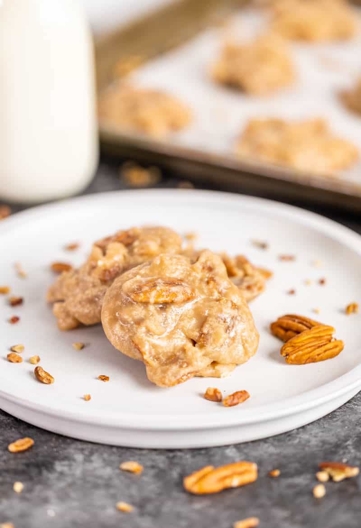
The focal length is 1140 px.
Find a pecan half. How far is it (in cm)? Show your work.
Pixel: (220, 478)
Opposite edges: (183, 485), (256, 470)
Size in the image = sqrt((256 - 183)**2 + (485 - 470)**2) = 75 px
Real size ~ 2.8 cm
Depth = focal length * real size / size in the image = 1140 * 2.8 / 75 = 42.6 cm
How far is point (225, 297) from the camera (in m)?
0.461
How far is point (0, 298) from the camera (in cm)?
50.3
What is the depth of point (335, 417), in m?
0.456
